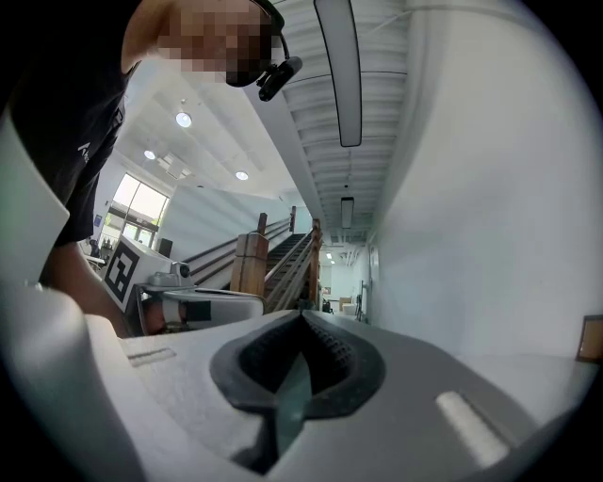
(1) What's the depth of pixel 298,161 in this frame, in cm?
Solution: Roughly 181.4 centimetres
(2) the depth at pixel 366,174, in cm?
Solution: Roughly 209.9 centimetres
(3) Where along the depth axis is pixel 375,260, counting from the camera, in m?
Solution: Roughly 3.154 metres
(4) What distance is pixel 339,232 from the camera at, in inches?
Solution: Roughly 175.9 inches
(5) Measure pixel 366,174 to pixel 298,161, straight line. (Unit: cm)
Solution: Roughly 116.0 centimetres
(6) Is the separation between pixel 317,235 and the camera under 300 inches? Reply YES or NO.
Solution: YES
